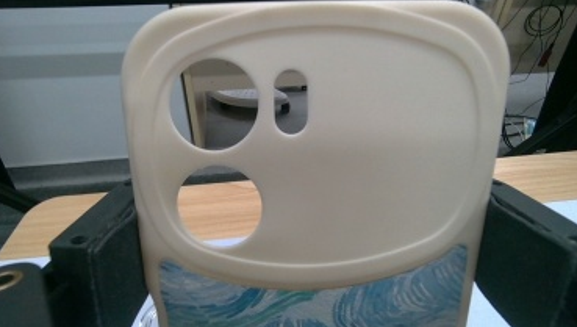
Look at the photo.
**What's the distance to the spot at pixel column 352, row 166 from the camera position? Use inches. Roughly is fine.**
3

**What's the distance to the spot at pixel column 188, row 88 from the camera position? Use inches. Roughly is fine.**
49

**What's the distance to the spot at pixel column 49, row 55 from the camera position? Use inches. Roughly is fine.**
42

**What's the distance to the spot at pixel column 49, row 32 from the camera position? Use inches. Roughly is fine.**
41

